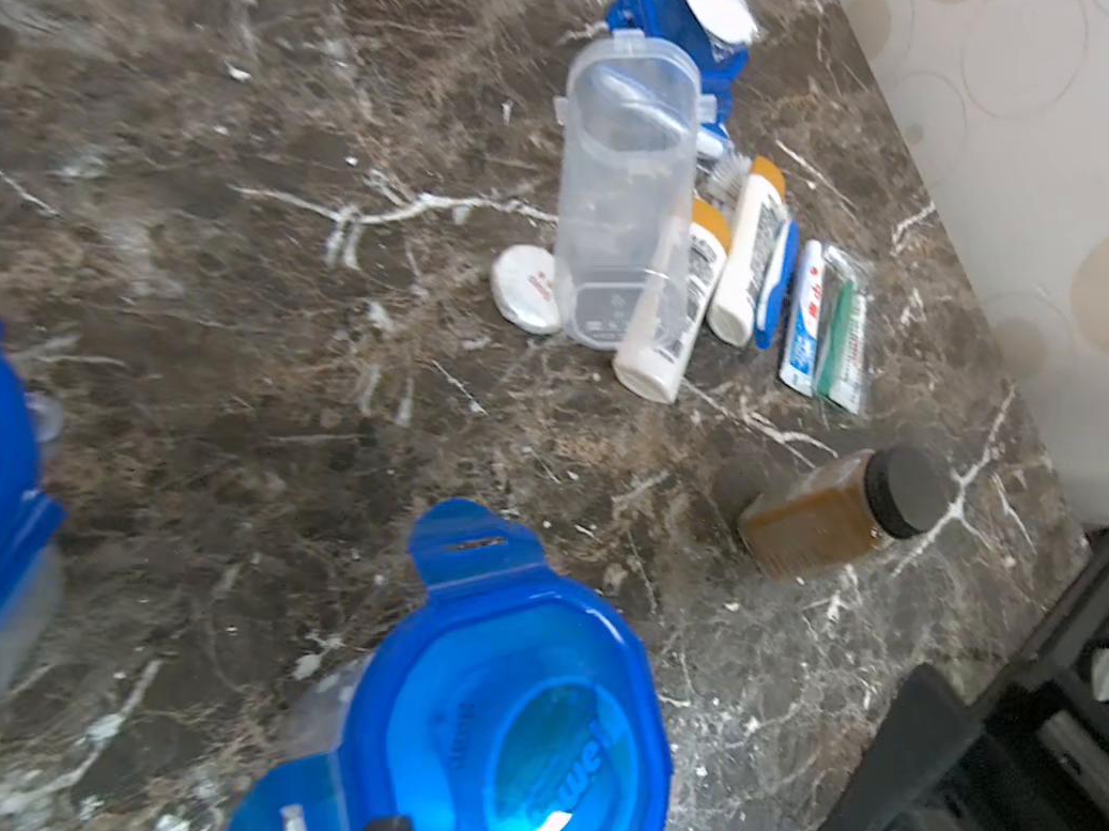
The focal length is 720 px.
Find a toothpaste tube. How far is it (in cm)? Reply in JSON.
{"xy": [807, 288], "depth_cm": 49.2}
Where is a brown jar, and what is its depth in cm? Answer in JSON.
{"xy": [872, 497], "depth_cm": 34.8}
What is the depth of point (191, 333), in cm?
29.1
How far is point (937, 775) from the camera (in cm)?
18.1
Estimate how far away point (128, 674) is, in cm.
25.1
